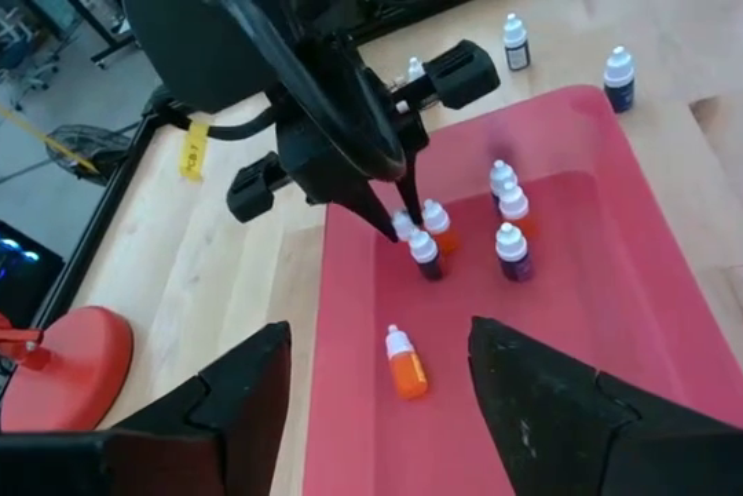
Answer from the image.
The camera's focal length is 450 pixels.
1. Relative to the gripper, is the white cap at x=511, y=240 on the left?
No
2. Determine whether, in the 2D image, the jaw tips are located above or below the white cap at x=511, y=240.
Below
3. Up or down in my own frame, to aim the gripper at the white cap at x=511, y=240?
Down
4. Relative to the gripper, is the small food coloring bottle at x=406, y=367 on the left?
No
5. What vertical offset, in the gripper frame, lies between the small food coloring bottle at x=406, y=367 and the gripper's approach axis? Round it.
Down by 11 cm
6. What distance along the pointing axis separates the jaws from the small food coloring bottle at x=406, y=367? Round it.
About 15 cm
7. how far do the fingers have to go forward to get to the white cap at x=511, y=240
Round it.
About 16 cm
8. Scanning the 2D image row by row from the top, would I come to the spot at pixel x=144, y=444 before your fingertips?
No
